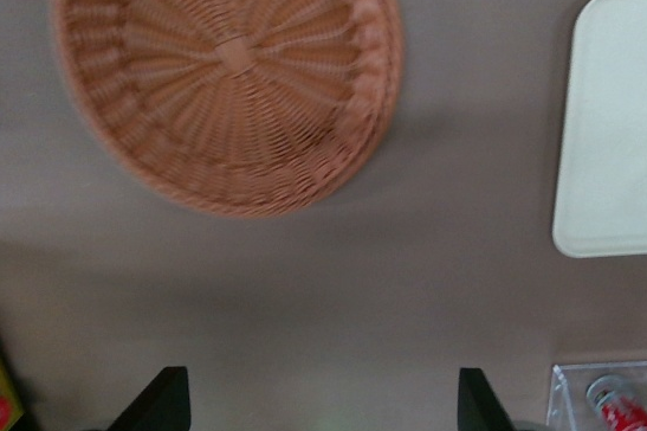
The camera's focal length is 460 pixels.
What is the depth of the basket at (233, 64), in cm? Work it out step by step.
Physical size ~ 28.8 cm
Opposite edges: (66, 76), (399, 76)
Apparent size = 399 - 66 = 333 px
Depth = focal length * physical size / apparent size = 460 * 28.8 / 333 = 39.8 cm
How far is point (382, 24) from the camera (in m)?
0.381
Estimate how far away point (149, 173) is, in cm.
43.2
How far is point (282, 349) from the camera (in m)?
0.575
